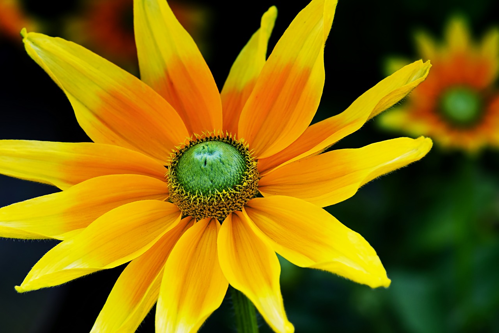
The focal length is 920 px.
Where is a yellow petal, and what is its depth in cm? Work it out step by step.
Location: (351, 116)
Edges: (261, 173), (430, 65)
Apparent size = sqrt((430 - 261)^2 + (173 - 65)^2) = 201 px
Physical size ≈ 4.1 cm
Depth = focal length * physical size / apparent size = 920 * 4.1 / 201 = 18.8 cm
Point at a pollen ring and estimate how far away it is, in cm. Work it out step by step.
Location: (212, 177)
Edges: (168, 189), (257, 163)
Apparent size = sqrt((257 - 168)^2 + (189 - 163)^2) = 93 px
Physical size ≈ 2.0 cm
Depth = focal length * physical size / apparent size = 920 * 2.0 / 93 = 19.8 cm
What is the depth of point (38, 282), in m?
0.175
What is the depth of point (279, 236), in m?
0.188
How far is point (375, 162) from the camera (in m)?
0.183
